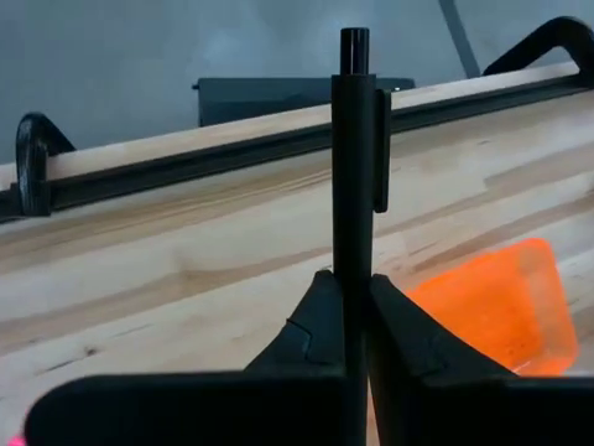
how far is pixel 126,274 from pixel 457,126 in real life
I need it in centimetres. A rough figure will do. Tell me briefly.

Estimated: 36 centimetres.

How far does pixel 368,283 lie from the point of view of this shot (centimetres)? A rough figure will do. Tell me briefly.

About 10 centimetres from the camera.

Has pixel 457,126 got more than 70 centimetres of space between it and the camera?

No

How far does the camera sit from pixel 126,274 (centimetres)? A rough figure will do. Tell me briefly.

Around 33 centimetres.

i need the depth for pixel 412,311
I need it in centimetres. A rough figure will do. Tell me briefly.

Looks like 8 centimetres.

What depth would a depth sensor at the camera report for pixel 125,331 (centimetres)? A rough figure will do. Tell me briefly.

Estimated at 32 centimetres.

